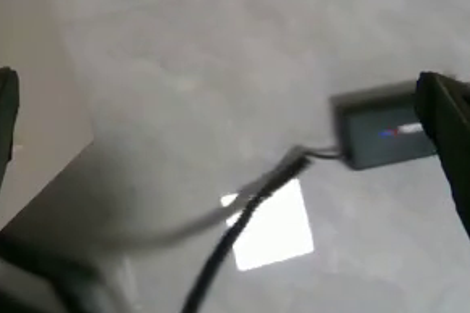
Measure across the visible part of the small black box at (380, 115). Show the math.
Actual size ≈ 11.5 cm
Endpoints: (375, 89), (390, 163)
Size in the image = √((390 - 375)² + (163 - 89)²) = 76 px
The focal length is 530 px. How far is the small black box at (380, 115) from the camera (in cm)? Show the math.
Depth = focal length · actual size / size in the image = 530 · 11.5 / 76 = 80.2 cm
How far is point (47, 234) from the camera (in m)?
0.795
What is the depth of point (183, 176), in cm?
79.9
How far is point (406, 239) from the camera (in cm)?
81.0
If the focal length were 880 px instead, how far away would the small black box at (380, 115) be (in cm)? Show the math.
Depth = focal length · actual size / size in the image = 880 · 11.5 / 76 = 133.2 cm
